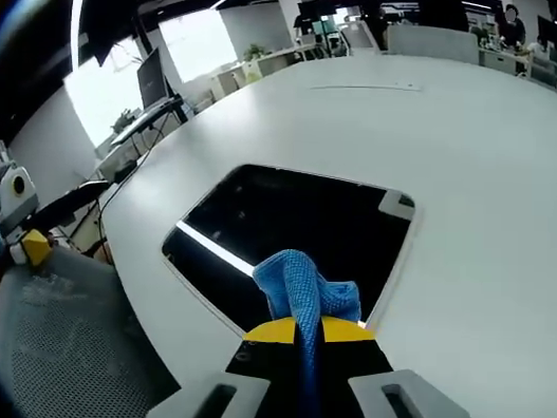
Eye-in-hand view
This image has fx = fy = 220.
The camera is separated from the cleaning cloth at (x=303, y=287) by 10.7 centimeters.
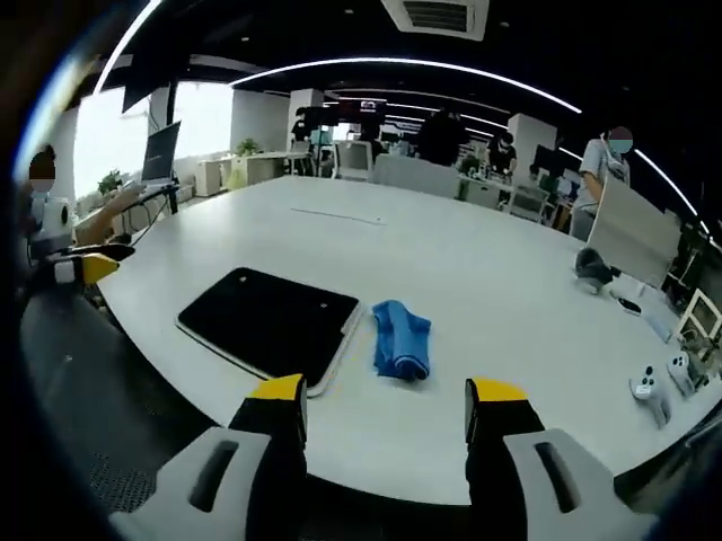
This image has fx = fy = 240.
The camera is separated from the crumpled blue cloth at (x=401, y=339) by 23.4 centimeters.
